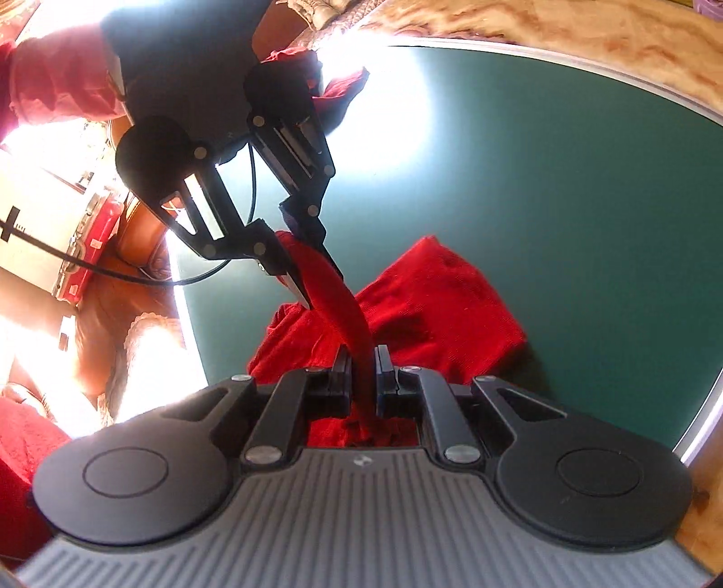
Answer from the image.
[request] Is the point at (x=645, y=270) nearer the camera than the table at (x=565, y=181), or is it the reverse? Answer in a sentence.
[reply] The point at (x=645, y=270) is nearer the lens.
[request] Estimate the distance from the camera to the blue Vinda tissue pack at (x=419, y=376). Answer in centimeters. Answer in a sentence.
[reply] I'd need a view that shows the blue Vinda tissue pack, and this one doesn't.
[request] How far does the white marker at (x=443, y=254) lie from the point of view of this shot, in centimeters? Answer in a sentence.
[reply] No white marker in view, so I can't say.
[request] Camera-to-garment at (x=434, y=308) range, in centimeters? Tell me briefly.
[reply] Close to 24.1 centimetres.
